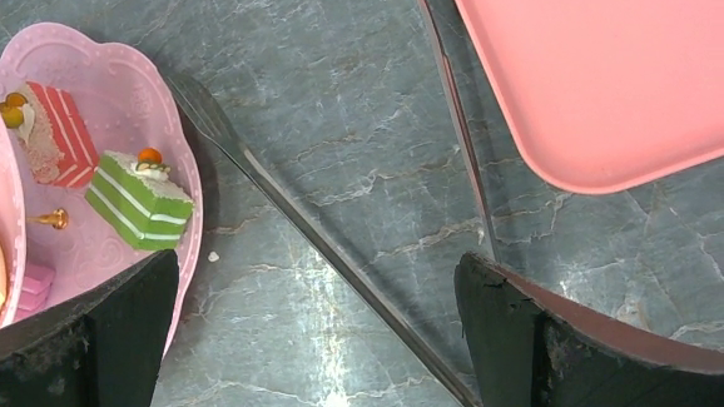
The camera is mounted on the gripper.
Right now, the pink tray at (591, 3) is nineteen centimetres from the gripper tips.
